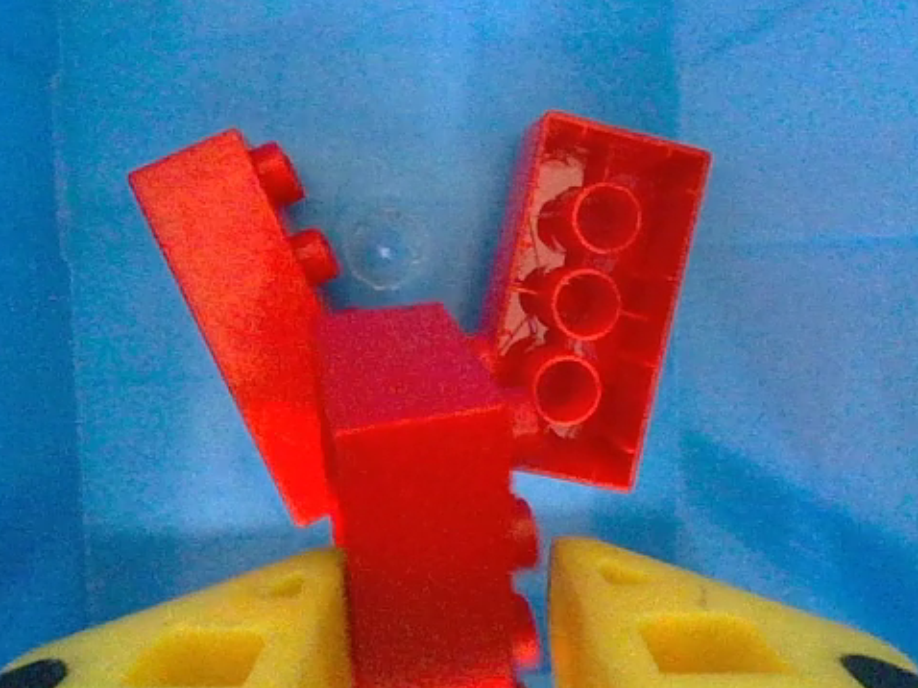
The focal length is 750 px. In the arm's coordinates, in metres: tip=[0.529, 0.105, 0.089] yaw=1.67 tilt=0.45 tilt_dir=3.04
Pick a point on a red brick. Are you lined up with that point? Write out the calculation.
Red brick: at (415, 467)
Going straight down, the gripper lands at: (454, 578)
Error right in the picture ≈ -0.005 m
Error up in the picture ≈ 0.018 m
Picture right, in the arm's axes = (cos(yaw), sin(yaw)) = (cos(1.67), sin(1.67)) = (-0.099, 0.995)
Picture up, in the arm's axes = (-sin(yaw), cos(yaw)) = (-0.995, -0.099)
Move = error right * picture right + error up * picture up = -0.005 * (-0.099, 0.995) + 0.018 * (-0.995, -0.099) = (-0.017, -0.007) m
Target = tip + move = (0.529, 0.105) + (-0.017, -0.007) = (0.512, 0.098) m
Distance to move = sqrt((-0.017)^2 + (-0.007)^2) = 0.018 m
Lined up (within 0.02 m)? 0.018 < 0.02, so yes
